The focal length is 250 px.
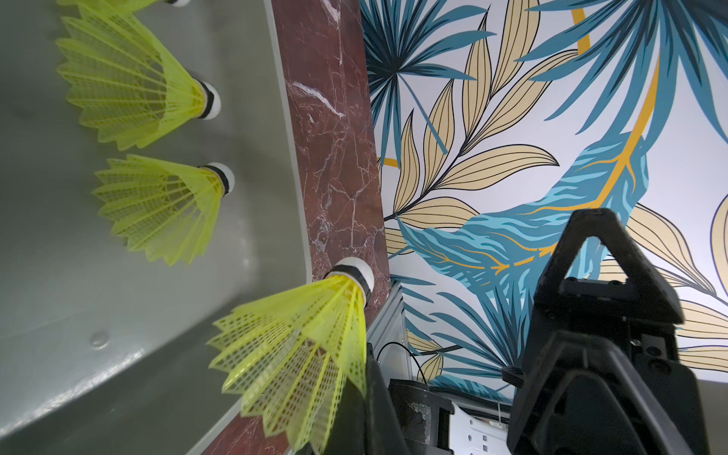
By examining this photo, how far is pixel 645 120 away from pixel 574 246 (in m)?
0.462

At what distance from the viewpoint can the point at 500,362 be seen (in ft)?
1.972

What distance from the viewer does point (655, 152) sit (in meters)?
0.411

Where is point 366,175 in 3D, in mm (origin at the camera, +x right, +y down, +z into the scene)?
(7, -94, 506)

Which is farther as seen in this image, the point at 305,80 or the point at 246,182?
the point at 305,80

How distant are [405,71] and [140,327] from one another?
1.905ft

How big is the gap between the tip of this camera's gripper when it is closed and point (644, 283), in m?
0.151

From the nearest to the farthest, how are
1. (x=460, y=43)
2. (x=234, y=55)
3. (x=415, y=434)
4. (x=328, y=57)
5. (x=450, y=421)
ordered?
(x=234, y=55), (x=415, y=434), (x=450, y=421), (x=328, y=57), (x=460, y=43)

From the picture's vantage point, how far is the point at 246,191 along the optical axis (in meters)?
0.234

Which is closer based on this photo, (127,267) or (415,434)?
(127,267)

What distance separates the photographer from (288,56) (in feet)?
1.013

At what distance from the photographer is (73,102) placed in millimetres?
140

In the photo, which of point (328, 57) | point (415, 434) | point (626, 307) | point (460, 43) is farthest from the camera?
point (460, 43)

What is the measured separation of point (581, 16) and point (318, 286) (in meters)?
0.591

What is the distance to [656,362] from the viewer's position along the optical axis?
12.9cm

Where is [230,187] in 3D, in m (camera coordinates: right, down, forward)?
(-0.105, -0.029, 0.201)

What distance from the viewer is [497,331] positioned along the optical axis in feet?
1.926

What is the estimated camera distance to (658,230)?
0.430 metres

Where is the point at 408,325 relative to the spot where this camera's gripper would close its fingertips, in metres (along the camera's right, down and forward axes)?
(0.121, 0.200, 0.593)

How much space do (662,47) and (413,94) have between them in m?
0.382

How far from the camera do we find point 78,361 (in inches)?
5.51

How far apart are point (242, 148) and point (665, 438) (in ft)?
0.931

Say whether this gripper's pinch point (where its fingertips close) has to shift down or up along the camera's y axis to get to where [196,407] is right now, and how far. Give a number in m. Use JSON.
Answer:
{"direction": "down", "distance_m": 0.053}

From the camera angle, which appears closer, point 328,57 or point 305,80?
point 305,80

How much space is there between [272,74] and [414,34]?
445mm

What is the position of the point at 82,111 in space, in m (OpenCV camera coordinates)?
(-0.158, -0.061, 0.143)

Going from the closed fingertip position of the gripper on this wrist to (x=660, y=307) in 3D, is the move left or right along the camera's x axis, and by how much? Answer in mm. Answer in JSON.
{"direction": "right", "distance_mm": 158}
